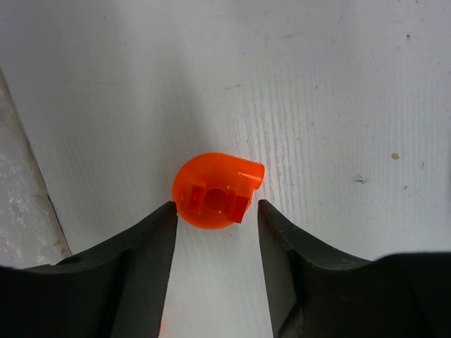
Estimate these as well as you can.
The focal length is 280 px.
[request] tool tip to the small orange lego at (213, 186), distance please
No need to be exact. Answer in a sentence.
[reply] The distance separating the small orange lego at (213, 186) from the fingertips is 0.01 m.
